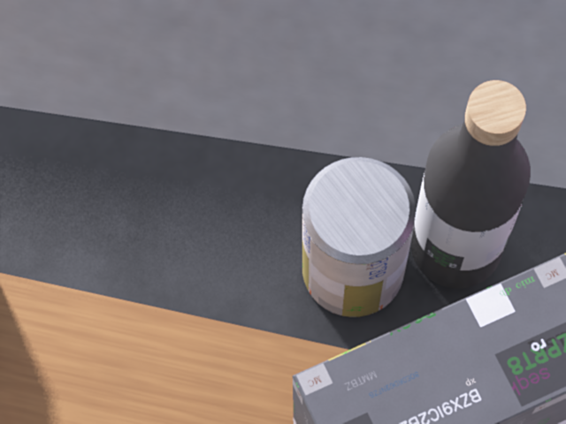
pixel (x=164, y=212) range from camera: 1.07 metres
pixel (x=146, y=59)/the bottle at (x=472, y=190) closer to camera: The bottle at (x=472, y=190)
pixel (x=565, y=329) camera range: 0.82 metres
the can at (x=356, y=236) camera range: 0.94 metres
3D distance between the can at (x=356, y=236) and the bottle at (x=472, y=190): 0.08 metres
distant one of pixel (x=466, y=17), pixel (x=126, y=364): Pixel (x=466, y=17)
